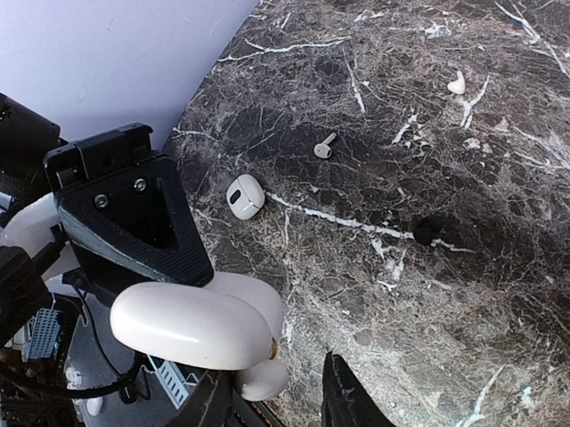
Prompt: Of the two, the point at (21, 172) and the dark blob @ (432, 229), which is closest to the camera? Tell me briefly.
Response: I'd say the point at (21, 172).

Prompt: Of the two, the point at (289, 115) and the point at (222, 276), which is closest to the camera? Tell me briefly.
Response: I'd say the point at (222, 276).

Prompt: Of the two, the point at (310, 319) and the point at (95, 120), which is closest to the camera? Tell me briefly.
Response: I'd say the point at (310, 319).

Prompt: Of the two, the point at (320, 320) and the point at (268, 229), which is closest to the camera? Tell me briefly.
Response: I'd say the point at (320, 320).

